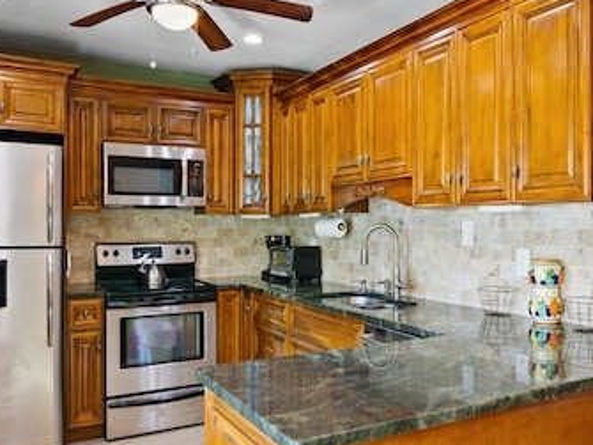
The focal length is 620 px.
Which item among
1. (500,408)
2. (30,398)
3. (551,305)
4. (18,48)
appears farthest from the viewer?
(18,48)

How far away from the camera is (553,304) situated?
8.43 feet

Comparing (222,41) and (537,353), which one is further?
(222,41)

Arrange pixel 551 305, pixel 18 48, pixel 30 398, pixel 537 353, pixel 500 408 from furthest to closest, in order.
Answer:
pixel 18 48, pixel 30 398, pixel 551 305, pixel 537 353, pixel 500 408

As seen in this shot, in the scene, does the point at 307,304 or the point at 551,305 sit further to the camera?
the point at 307,304

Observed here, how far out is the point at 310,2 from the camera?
137 inches

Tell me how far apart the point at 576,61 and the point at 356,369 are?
1.37m

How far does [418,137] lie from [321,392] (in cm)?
180

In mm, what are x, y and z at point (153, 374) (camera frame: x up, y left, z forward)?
(-1017, 945, 4280)

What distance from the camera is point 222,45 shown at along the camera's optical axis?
126 inches

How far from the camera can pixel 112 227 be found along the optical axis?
4824 mm

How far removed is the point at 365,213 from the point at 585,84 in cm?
224

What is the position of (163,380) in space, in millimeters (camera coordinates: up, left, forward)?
(-1062, 882, 4315)

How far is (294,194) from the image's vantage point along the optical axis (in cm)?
452

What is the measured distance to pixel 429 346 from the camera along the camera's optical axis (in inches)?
86.6

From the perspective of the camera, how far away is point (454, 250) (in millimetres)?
3413

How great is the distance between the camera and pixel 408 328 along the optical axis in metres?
2.76

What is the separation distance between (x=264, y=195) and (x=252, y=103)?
2.36ft

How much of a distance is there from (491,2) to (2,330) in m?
3.18

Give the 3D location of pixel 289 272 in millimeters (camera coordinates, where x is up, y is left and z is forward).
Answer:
(-367, 41, 4650)

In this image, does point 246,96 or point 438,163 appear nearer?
point 438,163

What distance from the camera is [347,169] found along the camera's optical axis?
376cm

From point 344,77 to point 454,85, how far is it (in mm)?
1103
